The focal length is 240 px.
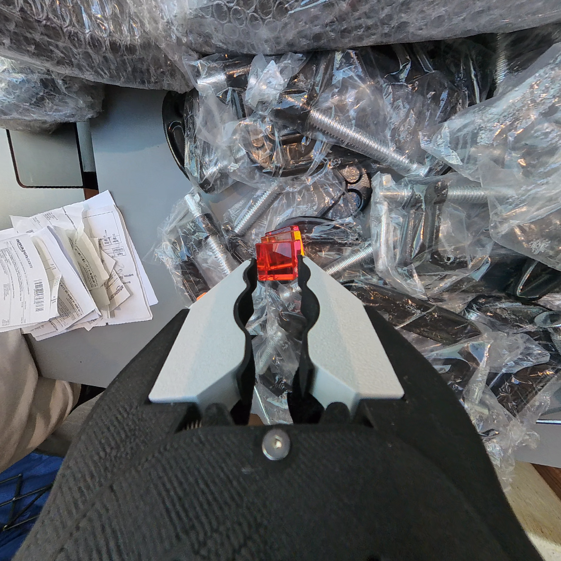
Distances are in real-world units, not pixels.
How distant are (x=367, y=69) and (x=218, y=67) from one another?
0.332ft

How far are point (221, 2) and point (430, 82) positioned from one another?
0.461ft

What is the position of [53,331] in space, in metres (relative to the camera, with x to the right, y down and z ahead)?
(-0.311, 0.070, 0.323)

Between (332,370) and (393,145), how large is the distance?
0.181 metres

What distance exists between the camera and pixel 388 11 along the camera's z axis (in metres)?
0.128

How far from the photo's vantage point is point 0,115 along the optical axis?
8.88 inches

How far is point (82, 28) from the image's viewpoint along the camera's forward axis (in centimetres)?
13.1

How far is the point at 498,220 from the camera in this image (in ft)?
0.494

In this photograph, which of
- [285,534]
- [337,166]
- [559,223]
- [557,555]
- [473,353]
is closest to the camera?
[285,534]

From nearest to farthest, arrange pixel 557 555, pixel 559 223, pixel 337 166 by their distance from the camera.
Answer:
pixel 559 223, pixel 337 166, pixel 557 555

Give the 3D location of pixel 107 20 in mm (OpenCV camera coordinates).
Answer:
(-99, -149, 135)

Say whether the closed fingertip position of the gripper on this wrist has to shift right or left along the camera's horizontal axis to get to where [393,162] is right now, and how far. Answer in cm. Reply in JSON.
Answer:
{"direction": "right", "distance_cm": 9.0}

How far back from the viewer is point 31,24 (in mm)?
124

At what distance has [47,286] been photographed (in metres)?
0.273

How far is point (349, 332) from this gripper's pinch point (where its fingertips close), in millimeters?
81

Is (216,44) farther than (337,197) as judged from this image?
No

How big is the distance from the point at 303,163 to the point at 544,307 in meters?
0.222

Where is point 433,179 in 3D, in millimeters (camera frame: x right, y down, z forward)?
(108, -72, 167)

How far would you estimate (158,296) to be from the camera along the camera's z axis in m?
0.288

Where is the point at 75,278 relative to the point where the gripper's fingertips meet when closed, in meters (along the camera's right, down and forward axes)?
(-0.241, 0.010, 0.125)

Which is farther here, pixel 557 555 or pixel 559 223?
pixel 557 555

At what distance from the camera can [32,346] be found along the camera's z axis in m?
0.347

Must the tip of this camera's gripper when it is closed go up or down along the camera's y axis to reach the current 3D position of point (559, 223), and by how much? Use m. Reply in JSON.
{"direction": "up", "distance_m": 0.022}

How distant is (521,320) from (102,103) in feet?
1.422

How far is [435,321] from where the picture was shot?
0.595ft

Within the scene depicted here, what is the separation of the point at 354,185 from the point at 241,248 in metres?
0.121
